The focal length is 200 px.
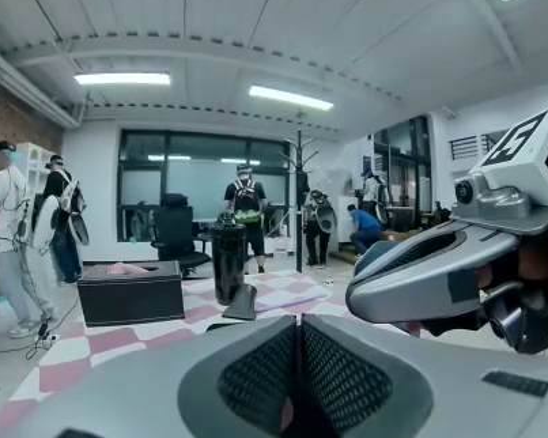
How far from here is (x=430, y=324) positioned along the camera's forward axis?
4.86 inches

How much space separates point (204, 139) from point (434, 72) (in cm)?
409.2

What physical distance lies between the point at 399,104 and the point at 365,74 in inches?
39.81

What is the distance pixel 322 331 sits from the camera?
3.44 inches

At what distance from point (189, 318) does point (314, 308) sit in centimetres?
27.2

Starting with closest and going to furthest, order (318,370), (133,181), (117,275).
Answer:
1. (318,370)
2. (117,275)
3. (133,181)

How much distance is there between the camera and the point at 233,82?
2.700 meters

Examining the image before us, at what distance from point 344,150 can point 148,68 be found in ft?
12.898

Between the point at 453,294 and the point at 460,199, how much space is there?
0.281ft

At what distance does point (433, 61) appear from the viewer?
1650 mm

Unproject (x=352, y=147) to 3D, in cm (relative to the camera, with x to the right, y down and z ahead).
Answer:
(177.5, -163.7, 430.6)

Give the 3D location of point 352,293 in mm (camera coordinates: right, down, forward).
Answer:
(48, 46, 117)

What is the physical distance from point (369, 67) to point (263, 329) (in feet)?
10.048

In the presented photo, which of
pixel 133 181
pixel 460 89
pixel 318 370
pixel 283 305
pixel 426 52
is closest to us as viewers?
pixel 318 370

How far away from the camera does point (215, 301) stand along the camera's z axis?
488 millimetres

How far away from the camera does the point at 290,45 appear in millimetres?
1915

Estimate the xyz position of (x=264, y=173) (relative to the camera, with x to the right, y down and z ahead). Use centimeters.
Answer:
(-21.2, -96.8, 432.7)

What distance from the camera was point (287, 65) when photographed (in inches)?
85.95

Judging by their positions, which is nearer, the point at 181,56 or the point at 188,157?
the point at 181,56

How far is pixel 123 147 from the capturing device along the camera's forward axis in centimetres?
348.0

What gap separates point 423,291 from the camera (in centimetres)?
9.0
